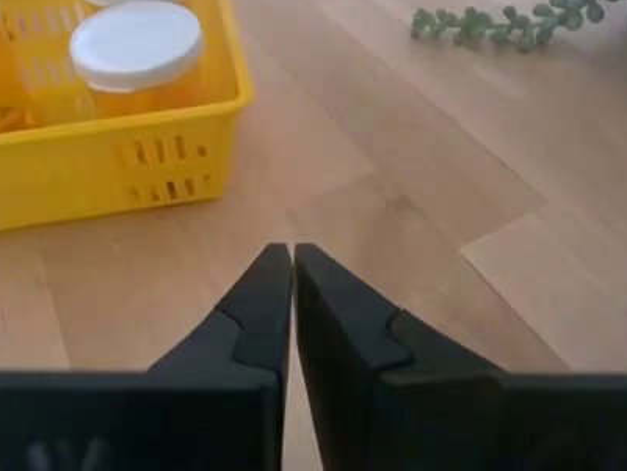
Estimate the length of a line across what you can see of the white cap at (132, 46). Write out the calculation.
Real size ≈ 4.4 cm
Opposite edges: (74, 61), (200, 30)
Size in pixels = sqrt((200 - 74)^2 + (61 - 30)^2) = 130 px
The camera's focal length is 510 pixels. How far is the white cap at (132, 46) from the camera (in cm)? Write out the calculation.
Depth = focal length * real size / size in pixels = 510 * 4.4 / 130 = 17.3 cm
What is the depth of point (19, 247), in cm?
20.5
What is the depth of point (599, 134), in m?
0.23
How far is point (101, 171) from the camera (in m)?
0.19
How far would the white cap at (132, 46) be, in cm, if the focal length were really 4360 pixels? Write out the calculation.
Depth = focal length * real size / size in pixels = 4360 * 4.4 / 130 = 147.6 cm
